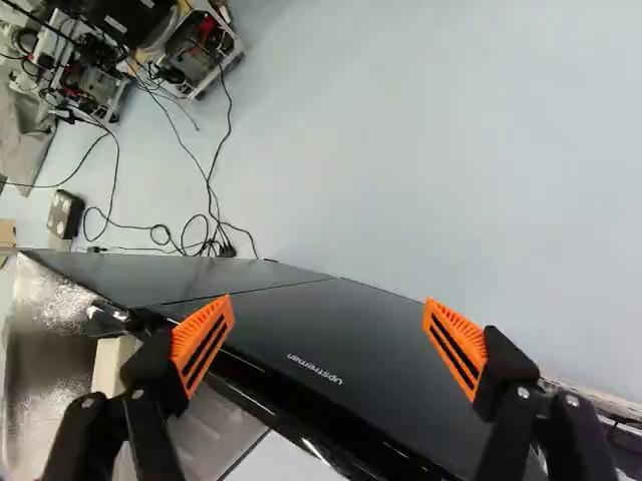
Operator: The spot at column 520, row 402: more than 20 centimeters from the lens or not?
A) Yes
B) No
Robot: B
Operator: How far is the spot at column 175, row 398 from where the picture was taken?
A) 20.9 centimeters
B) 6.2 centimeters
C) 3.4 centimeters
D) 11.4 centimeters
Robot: D
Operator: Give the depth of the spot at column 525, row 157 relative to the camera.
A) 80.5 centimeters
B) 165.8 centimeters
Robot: A
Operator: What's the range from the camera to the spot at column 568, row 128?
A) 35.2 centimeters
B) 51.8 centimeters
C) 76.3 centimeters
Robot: C
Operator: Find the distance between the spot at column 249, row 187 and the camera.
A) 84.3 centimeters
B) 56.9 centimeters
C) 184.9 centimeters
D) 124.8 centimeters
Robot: D
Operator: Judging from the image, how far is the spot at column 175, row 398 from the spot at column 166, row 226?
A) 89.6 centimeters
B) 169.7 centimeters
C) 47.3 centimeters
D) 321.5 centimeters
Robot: B
